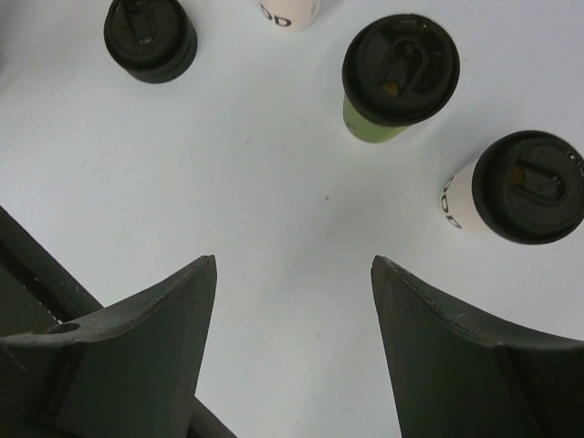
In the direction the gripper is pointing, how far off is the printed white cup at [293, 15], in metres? approx. 0.306 metres
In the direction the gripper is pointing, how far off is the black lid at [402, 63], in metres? approx. 0.180 metres
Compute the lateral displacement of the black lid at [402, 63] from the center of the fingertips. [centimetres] right by 8.2 centimetres
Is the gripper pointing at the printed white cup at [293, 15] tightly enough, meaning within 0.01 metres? no
